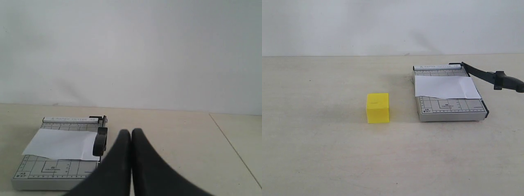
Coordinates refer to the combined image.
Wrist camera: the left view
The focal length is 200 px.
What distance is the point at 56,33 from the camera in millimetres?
624

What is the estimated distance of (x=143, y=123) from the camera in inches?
27.66

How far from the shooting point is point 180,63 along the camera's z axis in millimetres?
691

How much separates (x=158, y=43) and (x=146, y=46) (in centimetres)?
3.9

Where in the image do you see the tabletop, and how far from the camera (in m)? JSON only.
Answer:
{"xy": [235, 146], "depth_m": 0.623}

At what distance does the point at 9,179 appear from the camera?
0.463 metres

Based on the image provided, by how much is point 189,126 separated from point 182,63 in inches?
8.66

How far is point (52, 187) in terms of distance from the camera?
439 millimetres

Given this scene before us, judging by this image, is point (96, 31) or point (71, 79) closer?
point (96, 31)

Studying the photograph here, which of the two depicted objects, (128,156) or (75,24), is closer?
(128,156)

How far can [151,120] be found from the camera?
71.9 cm

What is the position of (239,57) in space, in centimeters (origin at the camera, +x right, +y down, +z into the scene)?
(37.1, -10.7, 69.0)

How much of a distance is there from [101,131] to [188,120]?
1.440ft

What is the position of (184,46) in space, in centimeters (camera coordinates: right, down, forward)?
(17.6, -14.0, 66.2)

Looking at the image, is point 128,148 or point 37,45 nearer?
point 128,148

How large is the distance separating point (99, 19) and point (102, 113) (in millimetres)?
325

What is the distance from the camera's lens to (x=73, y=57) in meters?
0.664

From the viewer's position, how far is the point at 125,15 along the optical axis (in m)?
0.608
